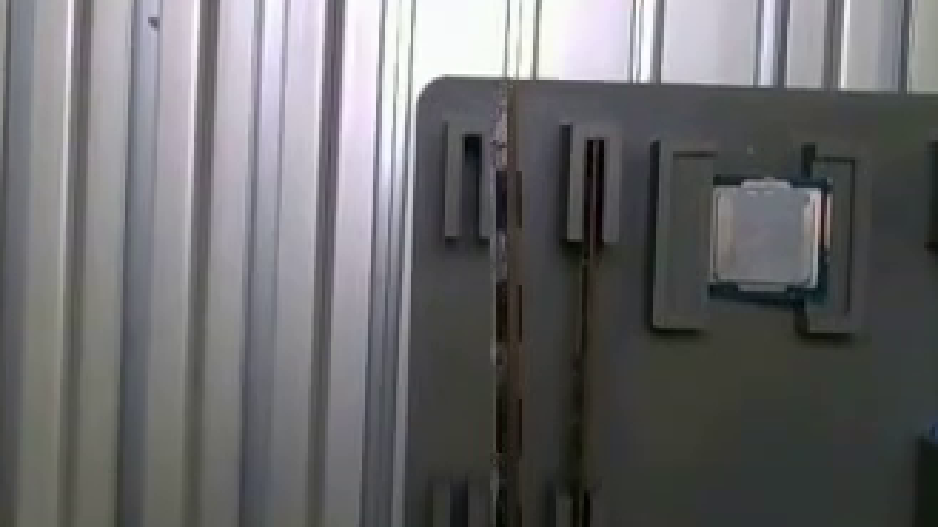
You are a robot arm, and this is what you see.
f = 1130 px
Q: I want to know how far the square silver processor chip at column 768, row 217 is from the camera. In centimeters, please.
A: About 33.7 cm
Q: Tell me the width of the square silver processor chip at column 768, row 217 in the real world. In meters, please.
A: About 0.031 m
